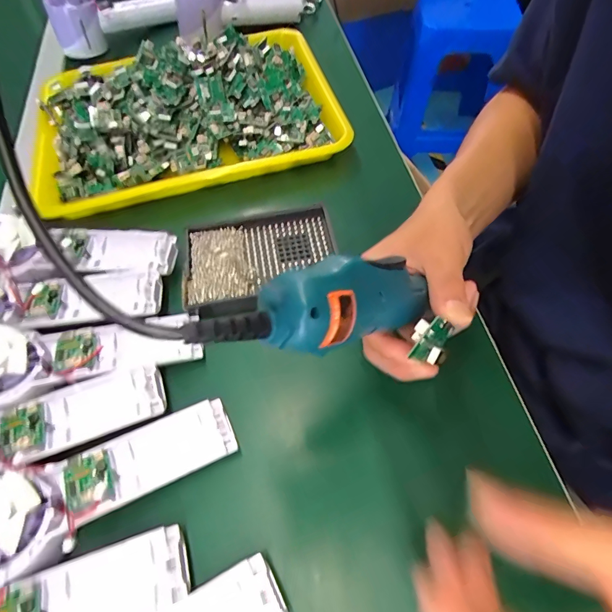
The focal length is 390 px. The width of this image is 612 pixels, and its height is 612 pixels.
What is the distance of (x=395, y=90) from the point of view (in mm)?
1358

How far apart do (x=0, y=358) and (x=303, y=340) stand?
0.24 metres

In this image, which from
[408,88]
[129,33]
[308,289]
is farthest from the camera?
[408,88]

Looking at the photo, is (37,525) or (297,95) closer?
(37,525)

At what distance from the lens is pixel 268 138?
42.5cm

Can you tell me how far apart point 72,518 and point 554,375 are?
0.40 metres

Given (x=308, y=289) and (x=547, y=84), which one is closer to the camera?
(x=308, y=289)

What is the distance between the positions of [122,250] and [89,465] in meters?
0.19

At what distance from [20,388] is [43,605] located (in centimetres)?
13.6

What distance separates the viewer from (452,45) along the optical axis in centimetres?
114.2

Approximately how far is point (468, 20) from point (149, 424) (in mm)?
1632

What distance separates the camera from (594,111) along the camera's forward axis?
0.26 meters

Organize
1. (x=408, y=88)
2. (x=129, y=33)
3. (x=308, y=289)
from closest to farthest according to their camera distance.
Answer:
(x=308, y=289)
(x=129, y=33)
(x=408, y=88)

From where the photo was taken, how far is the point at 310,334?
16.5 centimetres

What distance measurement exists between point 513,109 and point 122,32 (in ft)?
1.66

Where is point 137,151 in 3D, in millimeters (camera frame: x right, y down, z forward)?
(-177, -162, 408)

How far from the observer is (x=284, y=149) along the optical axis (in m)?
0.43

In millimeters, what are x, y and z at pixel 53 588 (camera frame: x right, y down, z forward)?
(-149, 167, 229)

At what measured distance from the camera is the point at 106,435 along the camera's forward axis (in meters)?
0.27

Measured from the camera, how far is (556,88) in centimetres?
28.4

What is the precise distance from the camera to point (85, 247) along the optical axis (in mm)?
353

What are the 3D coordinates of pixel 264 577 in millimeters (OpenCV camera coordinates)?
(-24, 158, 226)

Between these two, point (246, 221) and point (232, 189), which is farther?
point (232, 189)
